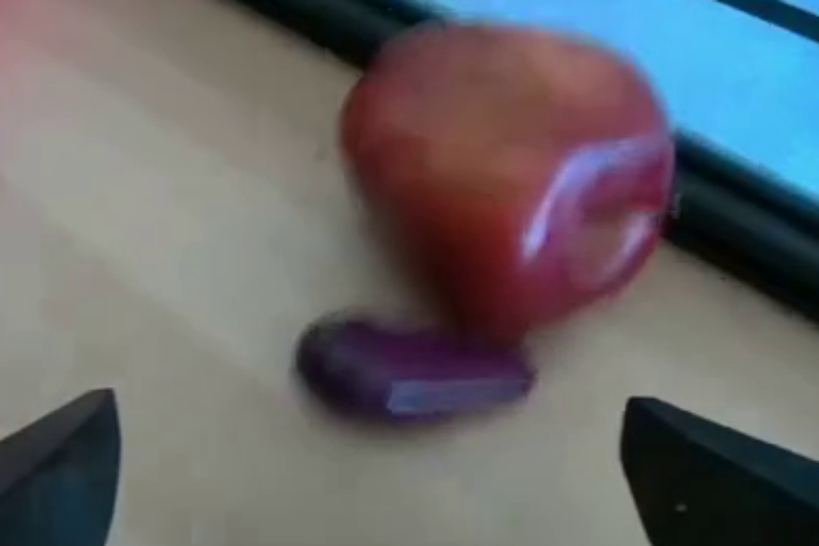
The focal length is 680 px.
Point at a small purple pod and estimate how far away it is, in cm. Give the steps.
Position in the image: (411, 369)
Opposite edges: (297, 358), (523, 395)
Size in the image = sqrt((523 - 297)^2 + (395 - 358)^2) = 229 px
Real size ≈ 5.6 cm
Depth = focal length * real size / size in the image = 680 * 5.6 / 229 = 16.6 cm
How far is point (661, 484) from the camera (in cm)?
9.4
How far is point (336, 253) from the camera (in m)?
0.190
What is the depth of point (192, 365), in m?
0.179
